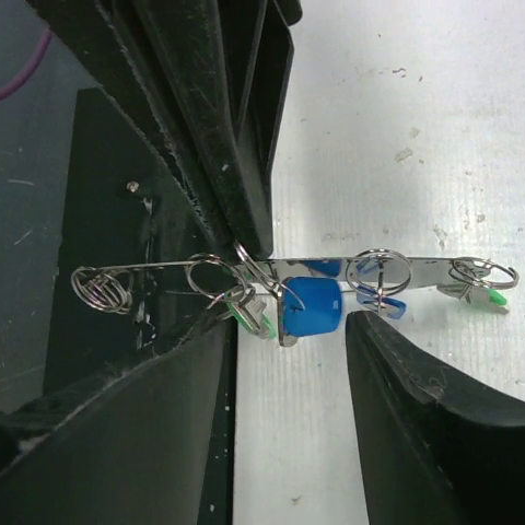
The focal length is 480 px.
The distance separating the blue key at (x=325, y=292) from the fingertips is eighteen millimetres.
